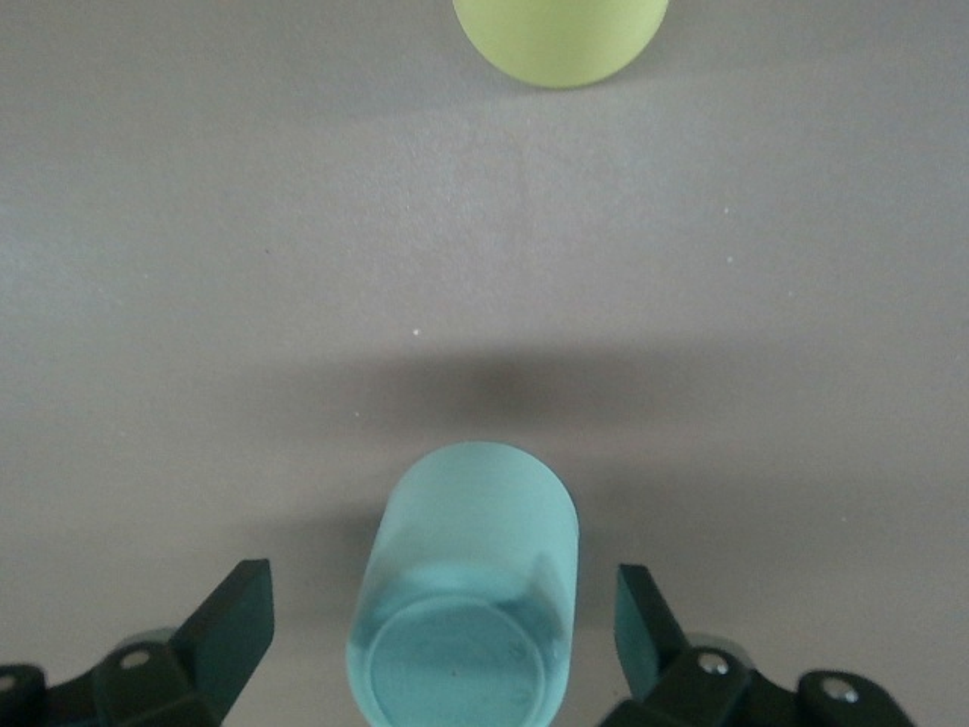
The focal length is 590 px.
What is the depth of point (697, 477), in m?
0.216
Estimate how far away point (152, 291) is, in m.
0.215
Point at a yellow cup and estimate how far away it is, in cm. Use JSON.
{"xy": [556, 44], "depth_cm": 17.8}
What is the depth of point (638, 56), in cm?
19.8
